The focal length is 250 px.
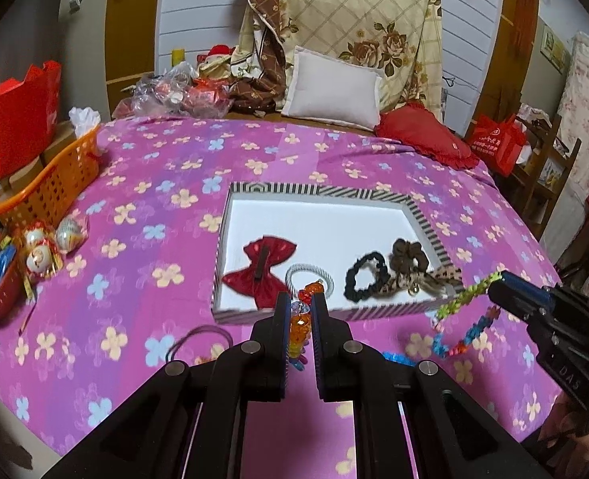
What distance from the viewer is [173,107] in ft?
2.44

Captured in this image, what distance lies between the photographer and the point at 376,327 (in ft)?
0.90

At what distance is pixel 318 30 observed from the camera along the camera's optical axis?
2.546ft

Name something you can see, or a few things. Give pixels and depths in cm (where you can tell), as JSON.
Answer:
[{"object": "crinkled brown scrunchie", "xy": [407, 254], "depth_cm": 33.7}, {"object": "orange bead strand", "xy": [299, 324]}, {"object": "shiny red fabric bow", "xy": [257, 272], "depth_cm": 28.5}, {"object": "orange plastic lattice basket", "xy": [50, 184]}, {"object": "pink flowered bedsheet", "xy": [162, 172], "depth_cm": 45.5}, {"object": "striped tray", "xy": [421, 216], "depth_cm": 39.5}]

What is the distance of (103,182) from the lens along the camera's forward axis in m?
0.41

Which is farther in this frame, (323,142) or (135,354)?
(323,142)

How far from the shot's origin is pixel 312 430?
18.3 cm

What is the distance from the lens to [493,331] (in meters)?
0.27

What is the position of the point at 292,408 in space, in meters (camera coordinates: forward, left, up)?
(0.199, 0.003, -0.164)

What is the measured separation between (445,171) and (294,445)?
2.651 ft

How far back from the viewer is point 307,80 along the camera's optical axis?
871 mm

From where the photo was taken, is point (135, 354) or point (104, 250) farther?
point (104, 250)

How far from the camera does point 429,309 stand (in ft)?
0.95

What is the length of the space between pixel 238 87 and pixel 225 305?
87.5cm

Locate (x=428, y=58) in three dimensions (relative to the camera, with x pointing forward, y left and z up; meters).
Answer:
(0.762, -0.596, 0.815)

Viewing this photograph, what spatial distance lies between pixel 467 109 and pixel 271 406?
63.81 inches

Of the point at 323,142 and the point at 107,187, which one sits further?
the point at 323,142

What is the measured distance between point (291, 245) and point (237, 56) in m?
0.94
